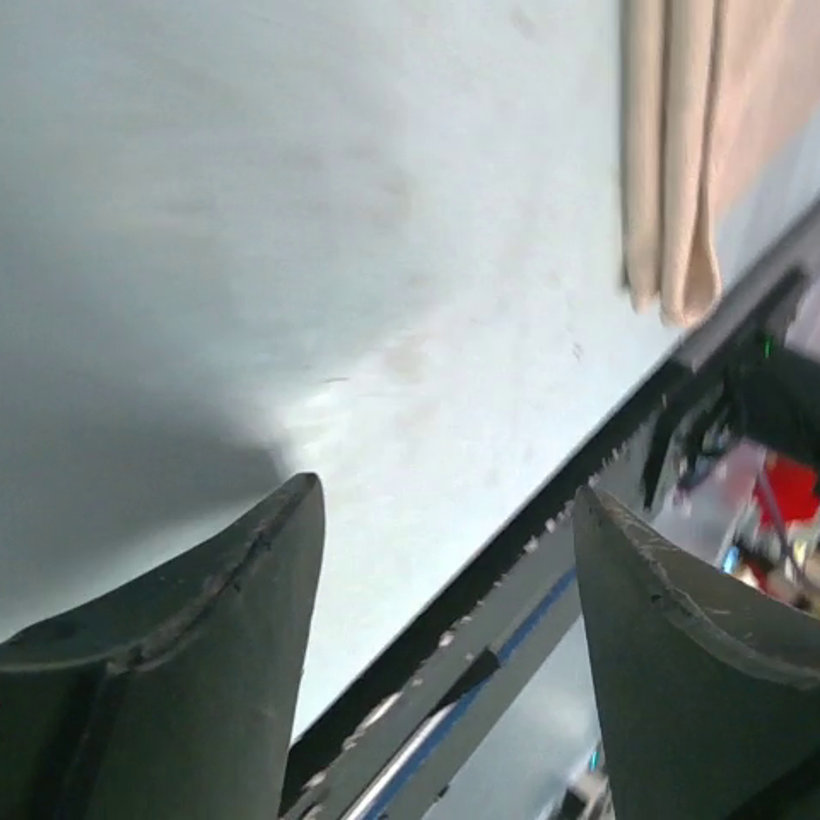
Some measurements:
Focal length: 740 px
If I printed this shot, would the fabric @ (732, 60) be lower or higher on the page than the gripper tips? higher
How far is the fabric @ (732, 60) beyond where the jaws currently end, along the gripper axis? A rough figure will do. around 15 centimetres
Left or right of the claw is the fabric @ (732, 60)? right
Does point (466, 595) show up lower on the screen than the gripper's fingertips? yes
